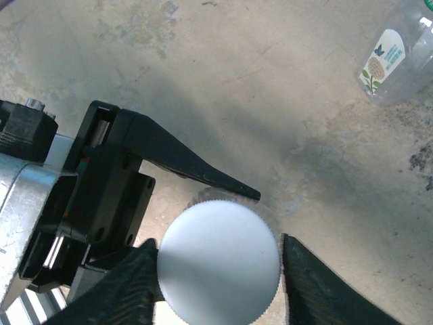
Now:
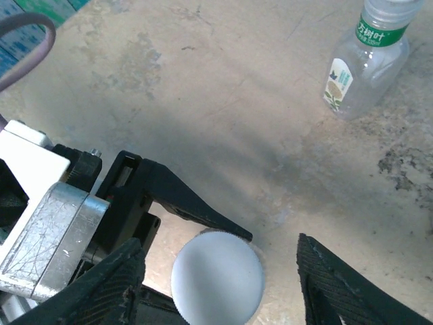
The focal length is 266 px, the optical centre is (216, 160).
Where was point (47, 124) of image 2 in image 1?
[46, 73]
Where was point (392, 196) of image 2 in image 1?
[420, 197]
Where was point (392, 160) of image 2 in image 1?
[427, 156]
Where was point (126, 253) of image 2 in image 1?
on the gripper
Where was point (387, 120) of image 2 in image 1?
[427, 111]
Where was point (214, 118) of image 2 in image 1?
[231, 87]
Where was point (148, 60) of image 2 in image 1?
[163, 13]
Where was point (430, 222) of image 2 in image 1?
out of view
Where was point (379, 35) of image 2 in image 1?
out of view
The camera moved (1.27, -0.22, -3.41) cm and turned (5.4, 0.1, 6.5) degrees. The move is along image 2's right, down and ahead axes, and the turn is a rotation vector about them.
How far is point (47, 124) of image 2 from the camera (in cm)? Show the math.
Match in image 1: (46, 73)
Lens distortion: small
Corrected for the turn = (46, 73) rotated by (-5.4, -0.1, -6.5) degrees = (42, 119)
Shift in x = 42 - 47 = -5 px, too small to triangulate
Depth ≈ 42.7 cm
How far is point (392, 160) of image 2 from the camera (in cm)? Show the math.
Match in image 1: (427, 156)
Lens distortion: small
Corrected for the turn = (427, 156) rotated by (-5.4, -0.1, -6.5) degrees = (426, 157)
Shift in x = 426 - 392 = 34 px
Pixels from centre = 426 - 216 = 210 px
Depth = (focal length × move right - pixels from centre × move ahead) / shift = (266 × 1.27 - 210 × (-3.41)) / 34 = (337.82 - (-716.1)) / 34 = 1053.92 / 34 = 31.0 cm
